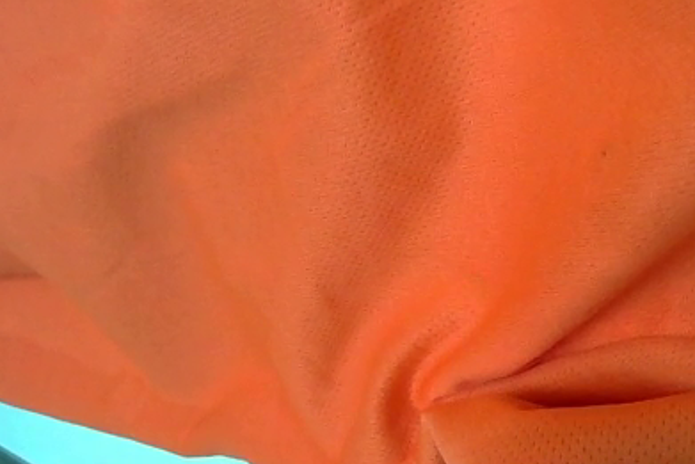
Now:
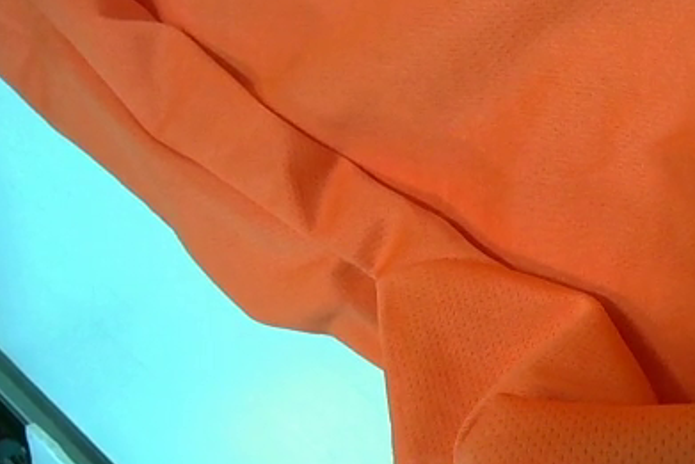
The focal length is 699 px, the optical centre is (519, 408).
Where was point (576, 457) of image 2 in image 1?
moved
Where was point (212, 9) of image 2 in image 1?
out of view
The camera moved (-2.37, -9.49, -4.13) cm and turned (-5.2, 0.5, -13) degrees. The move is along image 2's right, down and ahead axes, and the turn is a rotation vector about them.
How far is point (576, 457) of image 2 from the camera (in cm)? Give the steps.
Same point in image 1: it moved, so can't triangulate
Depth ≈ 12.6 cm
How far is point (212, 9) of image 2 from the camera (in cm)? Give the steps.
Same point in image 1: out of view, so can't triangulate
Depth ≈ 19.9 cm
